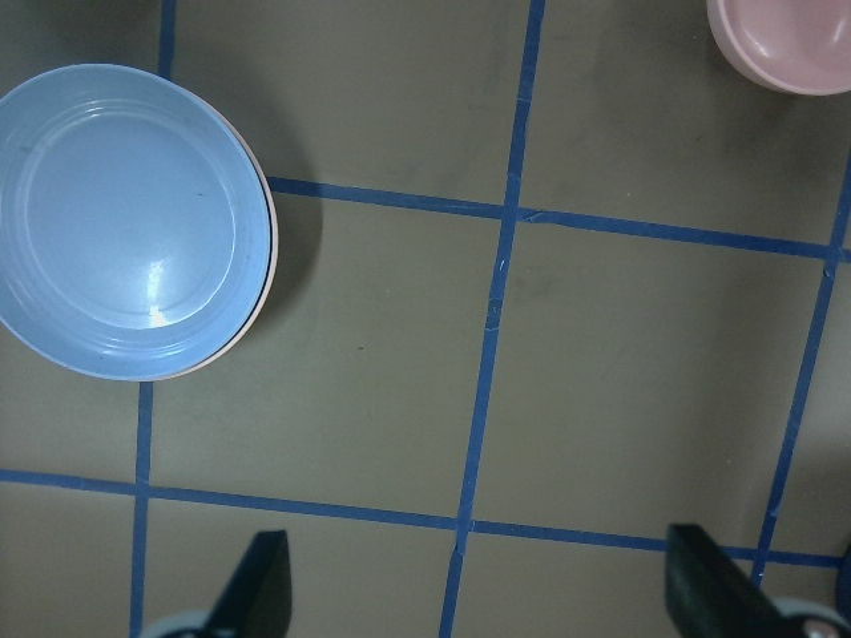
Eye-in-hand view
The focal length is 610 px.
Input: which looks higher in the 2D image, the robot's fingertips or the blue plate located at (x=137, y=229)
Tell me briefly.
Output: The blue plate located at (x=137, y=229) is higher in the 2D image.
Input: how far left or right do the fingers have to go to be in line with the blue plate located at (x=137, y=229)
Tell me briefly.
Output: Probably 21.5 cm left.
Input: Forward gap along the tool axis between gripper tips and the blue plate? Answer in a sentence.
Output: The blue plate is 27.8 cm ahead.
